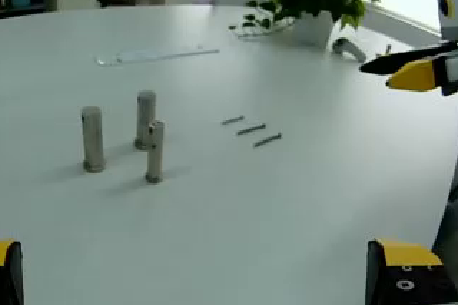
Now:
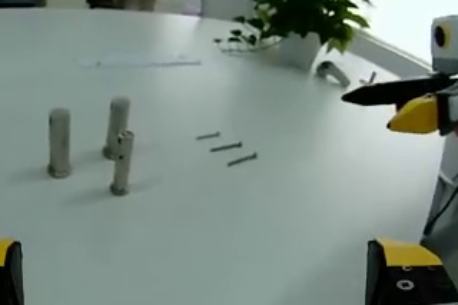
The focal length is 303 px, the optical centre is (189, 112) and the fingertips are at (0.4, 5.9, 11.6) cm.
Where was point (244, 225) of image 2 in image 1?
[273, 203]
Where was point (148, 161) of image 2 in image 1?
[177, 149]
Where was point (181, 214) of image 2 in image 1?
[213, 197]
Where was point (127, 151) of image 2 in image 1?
[159, 140]
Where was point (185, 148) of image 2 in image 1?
[212, 133]
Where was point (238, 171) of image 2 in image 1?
[265, 151]
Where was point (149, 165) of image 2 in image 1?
[179, 153]
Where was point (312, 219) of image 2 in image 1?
[337, 194]
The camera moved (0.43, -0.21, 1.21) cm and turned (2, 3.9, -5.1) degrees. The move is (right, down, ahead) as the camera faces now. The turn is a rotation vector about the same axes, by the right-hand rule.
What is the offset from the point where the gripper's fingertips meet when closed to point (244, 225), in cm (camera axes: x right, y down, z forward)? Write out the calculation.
Match in image 1: (273, 203)
Lens distortion: small
Corrected for the turn = (273, 203) rotated by (-2, -3.9, 5.1) degrees = (243, 219)
Shift in y = 219 − 225 = -6 px, too small to triangulate
Depth ≈ 26.9 cm
Right of the camera ≈ 5.2 cm
Down from the camera ≈ 10.7 cm
From the fingertips = (right, down, depth) − fingertips = (5.2, 10.7, 26.9) − (0.4, 5.9, 11.6) = (4.8, 4.8, 15.3) cm
Between the fingers? no
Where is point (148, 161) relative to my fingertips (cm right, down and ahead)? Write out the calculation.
Match in image 1: (177, 149)
Lens distortion: small
Corrected for the turn = (177, 149) rotated by (-2, -3.9, 5.1) degrees = (152, 158)
Shift in x = 152 − 148 = 4 px, too small to triangulate
Depth ≈ 32.7 cm
Right of the camera = (x − centre x) × depth ÷ focal length = (148 − 189) × 32.7 ÷ 303 = -4.4 cm
Down from the camera = (y − centre y) × depth ÷ focal length = (161 − 112) × 32.7 ÷ 303 = 5.3 cm
From the fingertips = (right, down, depth) − fingertips = (-4.4, 5.3, 32.7) − (0.4, 5.9, 11.6) = (-4.8, -0.6, 21.1) cm
Between the fingers? no
